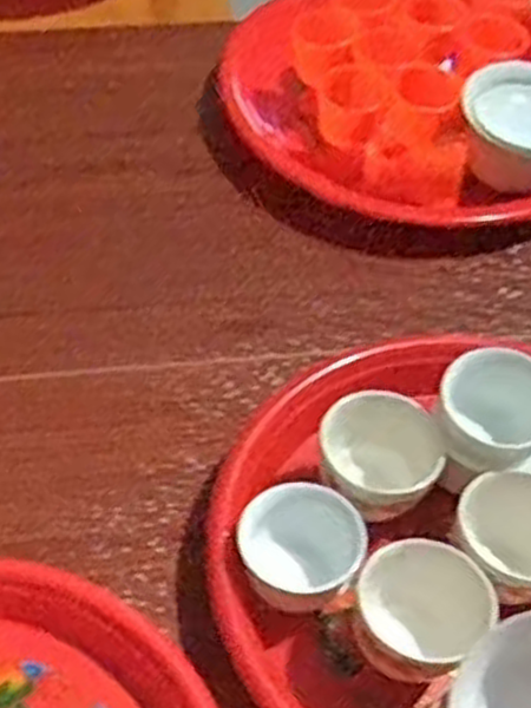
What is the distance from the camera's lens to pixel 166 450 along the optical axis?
1.600 ft

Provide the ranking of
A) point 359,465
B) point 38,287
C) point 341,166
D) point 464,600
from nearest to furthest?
point 464,600
point 359,465
point 38,287
point 341,166

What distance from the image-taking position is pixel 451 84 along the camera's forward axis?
22.84 inches

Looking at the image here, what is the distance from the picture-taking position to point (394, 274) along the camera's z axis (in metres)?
0.567

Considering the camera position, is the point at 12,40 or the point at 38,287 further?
the point at 12,40

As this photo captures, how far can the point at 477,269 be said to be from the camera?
57.3 cm

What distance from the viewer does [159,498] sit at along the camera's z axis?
1.542ft

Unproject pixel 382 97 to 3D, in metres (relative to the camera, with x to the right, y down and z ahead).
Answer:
(0.068, -0.149, 0.587)

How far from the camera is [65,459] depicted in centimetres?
47.3

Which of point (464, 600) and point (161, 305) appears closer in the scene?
point (464, 600)

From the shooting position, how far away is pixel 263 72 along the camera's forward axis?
657 mm

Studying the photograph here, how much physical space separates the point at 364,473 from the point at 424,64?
0.266 m

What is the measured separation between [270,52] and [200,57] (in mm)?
46

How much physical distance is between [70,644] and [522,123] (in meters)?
0.395

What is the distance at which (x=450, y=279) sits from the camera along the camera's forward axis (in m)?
0.566

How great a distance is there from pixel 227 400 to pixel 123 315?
8.0 cm

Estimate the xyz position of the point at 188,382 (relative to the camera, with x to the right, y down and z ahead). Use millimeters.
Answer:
(-42, 16, 513)

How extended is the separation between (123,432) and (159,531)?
61 mm

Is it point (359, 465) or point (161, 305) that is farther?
point (161, 305)

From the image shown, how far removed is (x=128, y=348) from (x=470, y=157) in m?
0.235

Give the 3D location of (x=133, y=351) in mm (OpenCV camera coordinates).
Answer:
(-73, -1, 523)

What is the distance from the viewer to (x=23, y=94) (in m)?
0.628

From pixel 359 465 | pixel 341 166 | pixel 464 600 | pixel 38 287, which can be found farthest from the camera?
pixel 341 166
